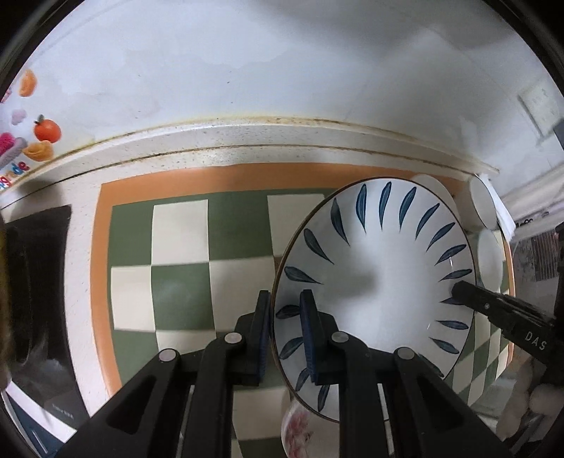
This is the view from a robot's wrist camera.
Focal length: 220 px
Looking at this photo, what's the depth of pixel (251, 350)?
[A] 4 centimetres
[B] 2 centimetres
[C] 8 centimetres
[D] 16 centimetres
[C]

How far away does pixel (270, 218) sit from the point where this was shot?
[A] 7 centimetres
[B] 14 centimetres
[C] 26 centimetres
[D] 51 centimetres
[C]

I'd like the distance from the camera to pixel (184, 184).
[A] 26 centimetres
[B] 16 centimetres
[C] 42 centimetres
[A]

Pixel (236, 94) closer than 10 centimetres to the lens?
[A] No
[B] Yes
[A]

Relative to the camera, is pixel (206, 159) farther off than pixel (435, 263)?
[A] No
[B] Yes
[B]

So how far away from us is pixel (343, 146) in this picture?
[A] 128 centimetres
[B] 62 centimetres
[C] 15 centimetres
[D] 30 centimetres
[D]

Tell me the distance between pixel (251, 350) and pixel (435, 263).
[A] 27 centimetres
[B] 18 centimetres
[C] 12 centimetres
[B]

